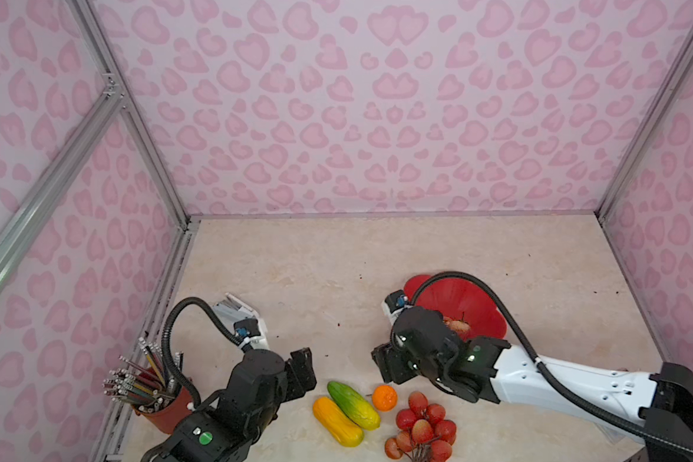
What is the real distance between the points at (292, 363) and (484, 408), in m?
0.43
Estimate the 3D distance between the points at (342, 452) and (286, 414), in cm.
13.8
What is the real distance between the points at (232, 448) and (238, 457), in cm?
2.0
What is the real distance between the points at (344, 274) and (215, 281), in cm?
32.2
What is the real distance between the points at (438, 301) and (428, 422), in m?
0.32
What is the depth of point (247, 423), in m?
0.57
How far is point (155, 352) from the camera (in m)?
0.81
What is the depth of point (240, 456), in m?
0.56
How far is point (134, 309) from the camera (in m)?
1.05
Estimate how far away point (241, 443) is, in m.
0.56
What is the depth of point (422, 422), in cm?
78.5
